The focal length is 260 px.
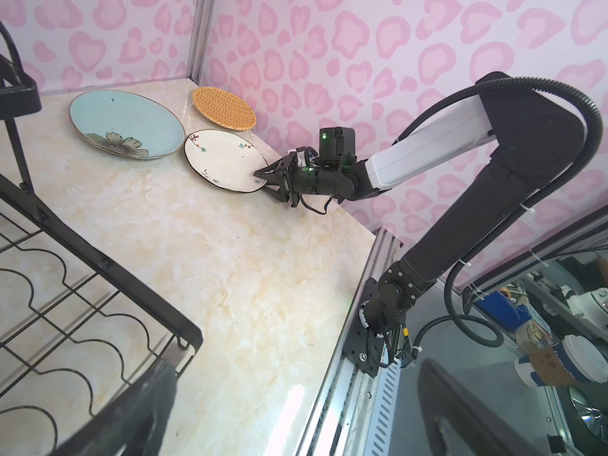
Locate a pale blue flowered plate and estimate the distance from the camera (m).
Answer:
[124, 122], 0.522 m

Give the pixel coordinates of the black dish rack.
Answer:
(135,284)

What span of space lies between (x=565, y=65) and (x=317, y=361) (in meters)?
0.668

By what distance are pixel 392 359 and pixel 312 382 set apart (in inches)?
6.74

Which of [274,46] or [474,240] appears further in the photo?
[274,46]

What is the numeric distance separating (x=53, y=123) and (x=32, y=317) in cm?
34.7

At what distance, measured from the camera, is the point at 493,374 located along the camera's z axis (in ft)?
2.014

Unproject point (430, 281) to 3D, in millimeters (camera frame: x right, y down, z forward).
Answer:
(191, 76, 396)

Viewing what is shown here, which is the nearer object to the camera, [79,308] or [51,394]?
[51,394]

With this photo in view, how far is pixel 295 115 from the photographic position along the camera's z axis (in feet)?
2.417

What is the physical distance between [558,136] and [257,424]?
454 millimetres

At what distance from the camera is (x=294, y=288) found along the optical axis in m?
0.488

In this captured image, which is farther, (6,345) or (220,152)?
(220,152)

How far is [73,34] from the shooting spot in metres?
0.479

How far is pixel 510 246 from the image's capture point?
65.7cm

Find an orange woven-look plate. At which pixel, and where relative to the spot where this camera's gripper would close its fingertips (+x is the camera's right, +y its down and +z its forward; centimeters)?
(224, 107), offset (-22.4, -37.1, 62.0)

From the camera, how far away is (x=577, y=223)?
0.564 metres

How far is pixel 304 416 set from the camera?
1.205 feet

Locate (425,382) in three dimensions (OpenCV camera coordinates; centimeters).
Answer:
(4.2, 5.0, 9.0)

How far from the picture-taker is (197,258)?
0.426 metres
